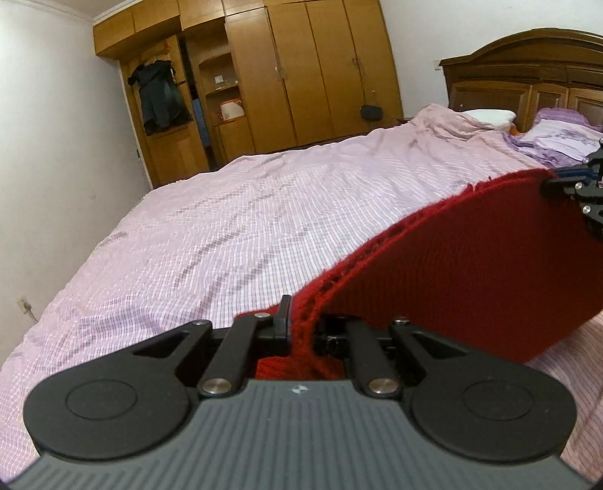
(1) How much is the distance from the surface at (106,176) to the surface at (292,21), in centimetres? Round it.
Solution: roughly 244 centimetres
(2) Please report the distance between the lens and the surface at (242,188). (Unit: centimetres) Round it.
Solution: It's about 103 centimetres away.
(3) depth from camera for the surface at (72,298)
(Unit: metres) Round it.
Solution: Maybe 0.57 metres.
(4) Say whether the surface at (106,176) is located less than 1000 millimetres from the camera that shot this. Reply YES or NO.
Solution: NO.
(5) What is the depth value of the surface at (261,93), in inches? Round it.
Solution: Around 98 inches.
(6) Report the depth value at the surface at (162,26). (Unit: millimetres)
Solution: The camera is 2051 millimetres from the surface at (162,26).
